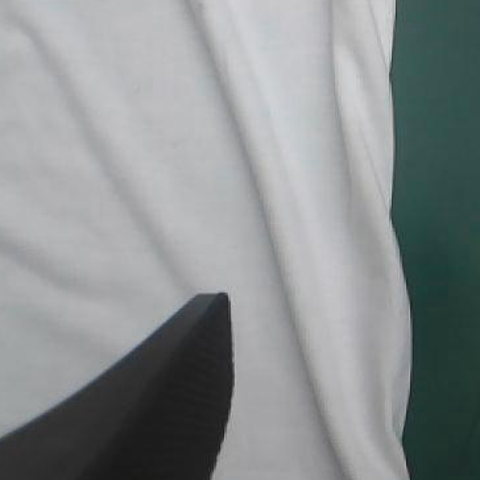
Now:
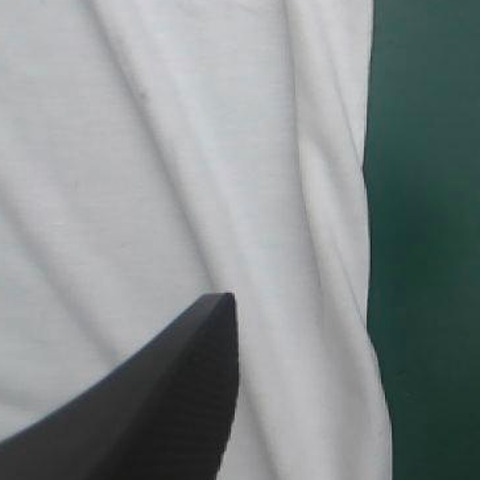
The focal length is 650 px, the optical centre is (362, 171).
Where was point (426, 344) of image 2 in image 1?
[447, 240]
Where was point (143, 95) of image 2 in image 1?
[199, 12]
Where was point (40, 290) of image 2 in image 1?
[100, 182]
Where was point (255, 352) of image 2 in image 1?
[289, 239]
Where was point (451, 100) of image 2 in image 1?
[473, 19]
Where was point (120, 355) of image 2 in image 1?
[168, 241]
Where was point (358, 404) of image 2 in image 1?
[382, 290]
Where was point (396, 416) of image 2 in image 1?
[418, 306]
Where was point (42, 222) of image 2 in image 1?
[106, 121]
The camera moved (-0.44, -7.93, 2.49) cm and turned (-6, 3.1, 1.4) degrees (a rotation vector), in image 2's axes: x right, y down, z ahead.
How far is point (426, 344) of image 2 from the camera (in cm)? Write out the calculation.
Match in image 1: (447, 240)
Lens distortion: small
Without the rotation = (447, 240) rotated by (6, -3.1, -1.4) degrees = (412, 170)
Parallax in y = 170 - 344 = -174 px
Pixels from centre = 170 - 171 = -1 px
Depth = (focal length * move down - pixels from centre * move ahead) / parallax = (650 * (-7.93) - (-1) * 2.49) / (-174) = (-5154.5 - (-2.49)) / (-174) = -5152.01 / (-174) = 29.6 cm
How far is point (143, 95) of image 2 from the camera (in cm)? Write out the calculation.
Match in image 1: (199, 12)
Lens distortion: small
Without the rotation = (199, 12) rotated by (6, -3.1, -1.4) degrees = (150, -61)
Parallax in y = -61 - 95 = -156 px
Pixels from centre = -61 - 171 = -232 px
Depth = (focal length * move down - pixels from centre * move ahead) / parallax = (650 * (-7.93) - (-232) * 2.49) / (-156) = (-5154.5 - (-577.68)) / (-156) = -4576.82 / (-156) = 29.3 cm
